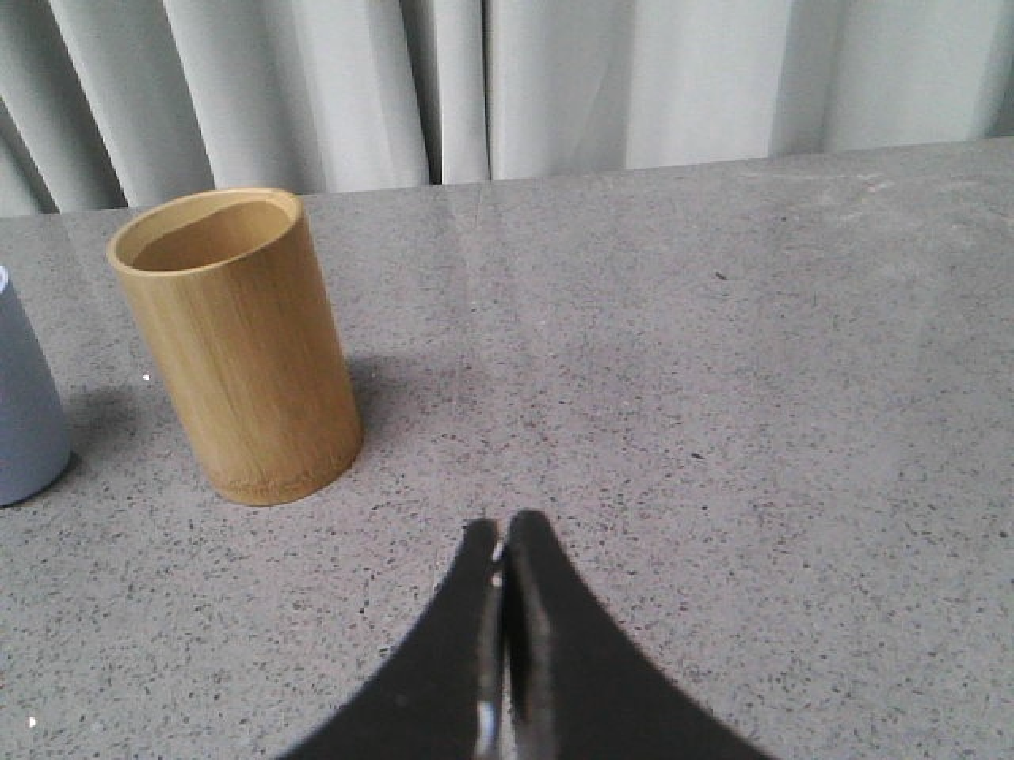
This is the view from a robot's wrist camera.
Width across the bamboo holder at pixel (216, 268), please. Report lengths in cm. 7.6 centimeters
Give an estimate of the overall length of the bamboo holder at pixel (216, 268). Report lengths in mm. 148 millimeters
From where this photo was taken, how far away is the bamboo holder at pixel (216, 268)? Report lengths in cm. 30.1 centimeters
